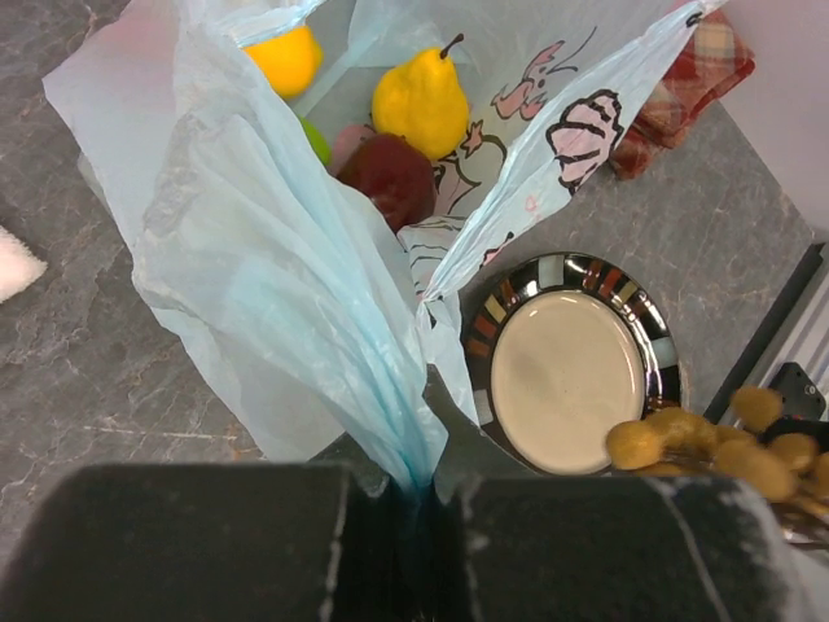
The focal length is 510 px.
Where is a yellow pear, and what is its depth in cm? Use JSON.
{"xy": [419, 104], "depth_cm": 36.5}
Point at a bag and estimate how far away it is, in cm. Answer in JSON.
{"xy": [312, 318], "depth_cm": 10.3}
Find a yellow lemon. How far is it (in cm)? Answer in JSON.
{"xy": [289, 58], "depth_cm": 34.5}
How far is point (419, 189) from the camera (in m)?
0.355
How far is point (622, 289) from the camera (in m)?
0.460
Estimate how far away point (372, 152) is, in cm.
35.5
